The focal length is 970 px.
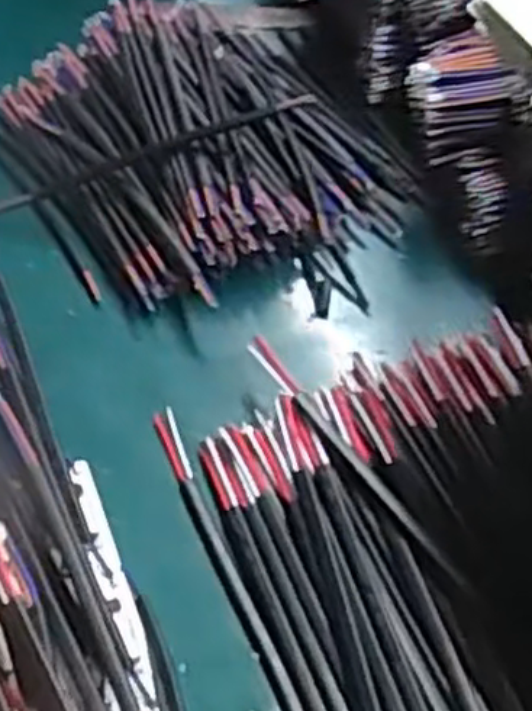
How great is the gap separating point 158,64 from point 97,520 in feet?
0.695

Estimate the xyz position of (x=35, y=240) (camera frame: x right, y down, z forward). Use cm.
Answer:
(-9.2, -4.6, 38.6)

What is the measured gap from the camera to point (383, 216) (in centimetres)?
39.6

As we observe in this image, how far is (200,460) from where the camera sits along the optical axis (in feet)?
1.066

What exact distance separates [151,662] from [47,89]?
0.868 ft

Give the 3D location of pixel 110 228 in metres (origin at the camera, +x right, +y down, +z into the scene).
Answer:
(-0.061, -0.050, 0.377)

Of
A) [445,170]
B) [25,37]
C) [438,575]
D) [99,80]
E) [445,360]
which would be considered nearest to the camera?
[438,575]

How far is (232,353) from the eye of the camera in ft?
1.221

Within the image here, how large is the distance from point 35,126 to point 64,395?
0.141 meters

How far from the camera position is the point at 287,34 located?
0.473 metres

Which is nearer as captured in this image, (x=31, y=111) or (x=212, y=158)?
(x=212, y=158)

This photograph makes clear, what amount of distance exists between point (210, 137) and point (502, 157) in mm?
109

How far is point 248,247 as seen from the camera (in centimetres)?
36.2

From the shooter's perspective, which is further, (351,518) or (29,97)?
(29,97)

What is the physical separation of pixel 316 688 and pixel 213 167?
19.6 cm

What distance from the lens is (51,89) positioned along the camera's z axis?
1.395ft

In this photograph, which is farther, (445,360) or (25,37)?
(25,37)

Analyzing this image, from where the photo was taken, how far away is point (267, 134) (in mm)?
397

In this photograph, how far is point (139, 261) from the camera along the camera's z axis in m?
0.366

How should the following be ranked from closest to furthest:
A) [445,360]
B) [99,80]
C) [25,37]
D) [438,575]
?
[438,575]
[445,360]
[99,80]
[25,37]

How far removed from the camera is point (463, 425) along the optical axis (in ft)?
1.063

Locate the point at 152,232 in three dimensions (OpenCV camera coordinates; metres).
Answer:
(-0.043, -0.047, 0.368)

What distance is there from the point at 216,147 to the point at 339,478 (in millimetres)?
145
